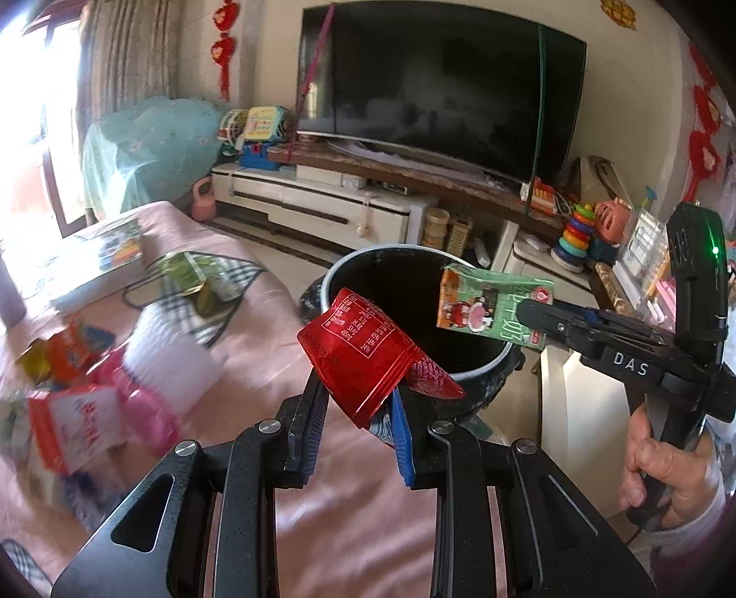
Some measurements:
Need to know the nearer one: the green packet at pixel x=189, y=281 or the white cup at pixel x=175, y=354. The white cup.
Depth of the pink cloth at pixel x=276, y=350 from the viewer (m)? ~0.236 metres.
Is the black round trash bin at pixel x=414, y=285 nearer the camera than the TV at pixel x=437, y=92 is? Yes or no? Yes.
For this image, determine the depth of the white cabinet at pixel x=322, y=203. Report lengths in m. ~1.143 metres.
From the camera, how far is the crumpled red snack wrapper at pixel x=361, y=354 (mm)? ~105 millimetres.
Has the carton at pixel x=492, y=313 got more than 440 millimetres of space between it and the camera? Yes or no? No.
